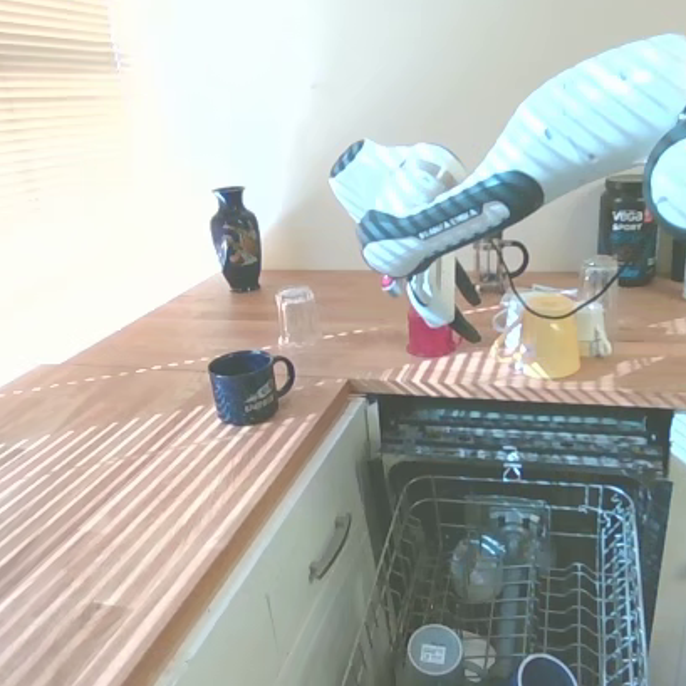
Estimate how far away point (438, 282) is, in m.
0.964
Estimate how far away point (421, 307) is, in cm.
94.2
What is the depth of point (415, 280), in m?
0.930
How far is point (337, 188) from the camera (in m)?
0.887
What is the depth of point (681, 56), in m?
0.554
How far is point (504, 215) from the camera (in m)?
0.691
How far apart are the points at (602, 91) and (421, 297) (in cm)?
40.7
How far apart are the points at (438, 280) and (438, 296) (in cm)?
3.3
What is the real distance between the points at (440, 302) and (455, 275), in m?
0.146
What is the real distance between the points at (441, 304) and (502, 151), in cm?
30.7
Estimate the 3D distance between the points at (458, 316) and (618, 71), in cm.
47.9
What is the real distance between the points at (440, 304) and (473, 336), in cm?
13.1
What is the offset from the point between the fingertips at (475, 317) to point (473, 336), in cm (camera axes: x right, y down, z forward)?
-0.7, 3.1, -3.7
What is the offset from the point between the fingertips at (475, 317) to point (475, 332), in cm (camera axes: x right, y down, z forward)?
-0.6, 2.6, -4.4
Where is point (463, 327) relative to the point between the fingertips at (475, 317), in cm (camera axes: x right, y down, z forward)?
-2.5, 1.9, -5.6
